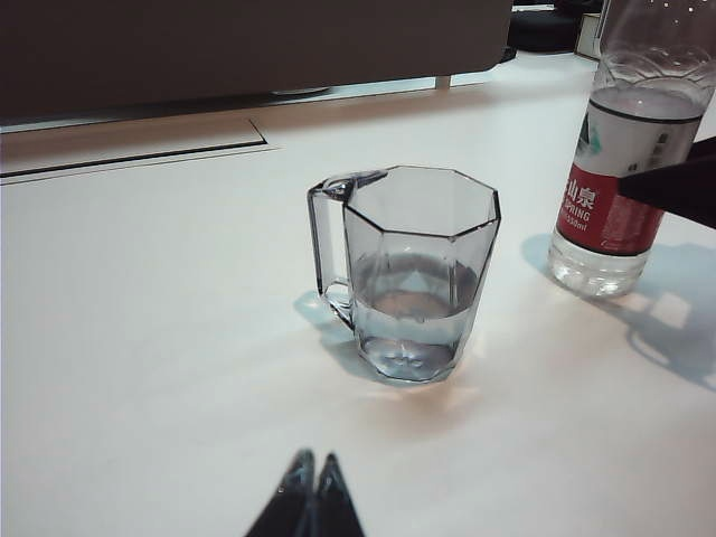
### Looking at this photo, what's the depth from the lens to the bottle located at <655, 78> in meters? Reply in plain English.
I'd estimate 0.277 metres.

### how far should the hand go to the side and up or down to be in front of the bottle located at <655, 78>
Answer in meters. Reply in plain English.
You'd go 0.163 metres to the right and 0.036 metres up.

